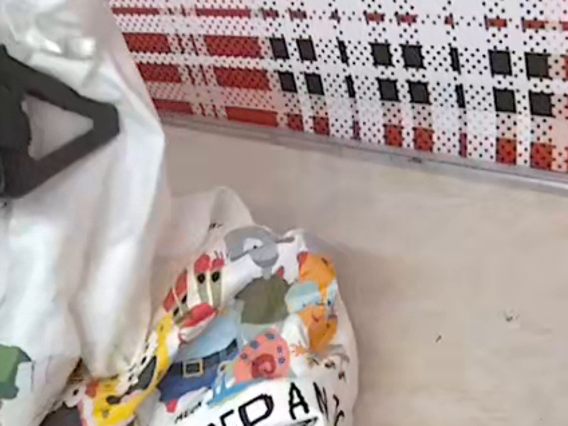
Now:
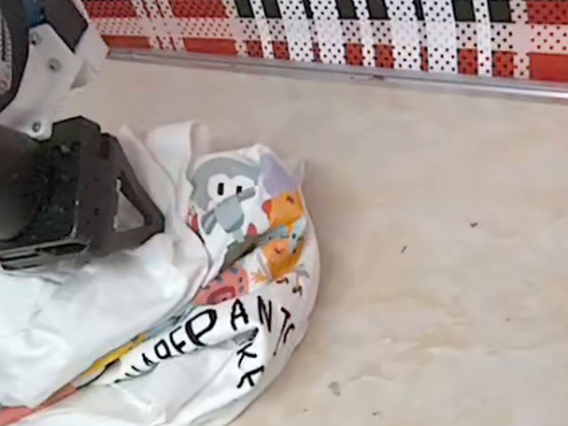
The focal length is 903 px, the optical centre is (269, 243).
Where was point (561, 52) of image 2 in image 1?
out of view
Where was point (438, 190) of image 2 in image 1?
[474, 281]
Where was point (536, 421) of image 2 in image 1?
out of view
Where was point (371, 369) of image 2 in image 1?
out of view
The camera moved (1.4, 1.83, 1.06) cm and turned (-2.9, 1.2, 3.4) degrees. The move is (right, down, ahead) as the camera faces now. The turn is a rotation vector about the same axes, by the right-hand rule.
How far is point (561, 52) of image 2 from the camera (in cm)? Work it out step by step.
In image 1: out of view, so can't triangulate
Depth ~ 70.0 cm
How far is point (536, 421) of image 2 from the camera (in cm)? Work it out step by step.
In image 1: out of view, so can't triangulate
Depth ~ 46.1 cm
